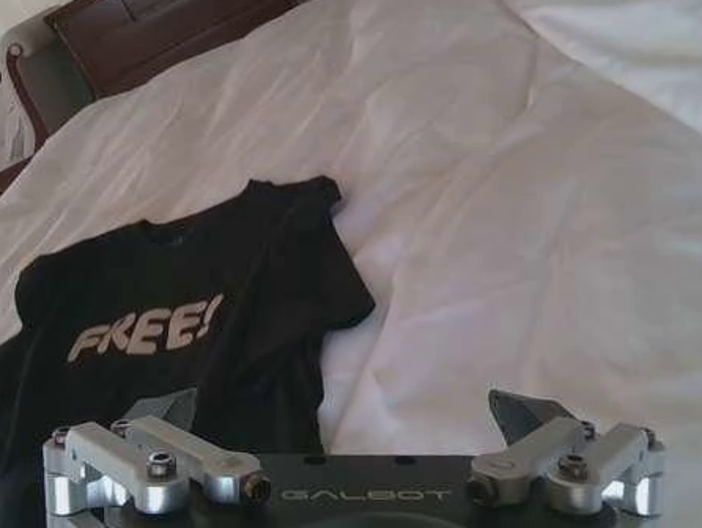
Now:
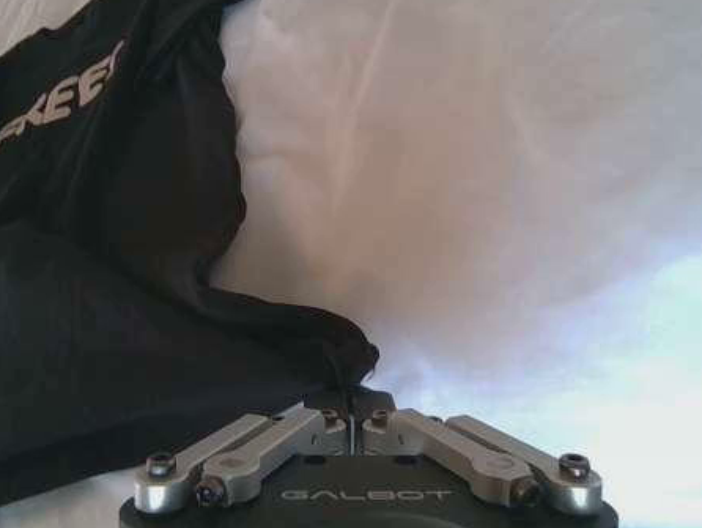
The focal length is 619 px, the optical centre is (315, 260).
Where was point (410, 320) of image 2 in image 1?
out of view
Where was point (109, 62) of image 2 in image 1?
[205, 310]
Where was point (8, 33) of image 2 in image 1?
[102, 189]
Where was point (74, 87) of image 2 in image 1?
[165, 323]
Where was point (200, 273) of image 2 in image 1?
out of view
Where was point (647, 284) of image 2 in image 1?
out of view
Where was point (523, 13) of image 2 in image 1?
out of view
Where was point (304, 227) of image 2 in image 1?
out of view
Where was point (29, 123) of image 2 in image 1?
[112, 344]
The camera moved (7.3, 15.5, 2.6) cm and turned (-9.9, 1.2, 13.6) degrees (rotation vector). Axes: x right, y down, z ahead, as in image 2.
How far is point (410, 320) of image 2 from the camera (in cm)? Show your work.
Same point in image 1: out of view, so can't triangulate
Depth by eye ≈ 23.4 cm
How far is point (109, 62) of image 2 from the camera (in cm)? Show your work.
Same point in image 1: (205, 310)
Lens distortion: small
With the camera's turn undone = (205, 310) rotated by (9.9, -1.2, -13.6) degrees = (194, 230)
Parallax in y = 230 - 62 = 168 px
Pixels from centre = 230 - 260 = -30 px
Depth = (focal length * move down - pixels from centre * move ahead) / parallax = (619 * 15.5 - (-30) * 2.6) / 168 = (9594.5 - (-78)) / 168 = 9672.5 / 168 = 57.6 cm
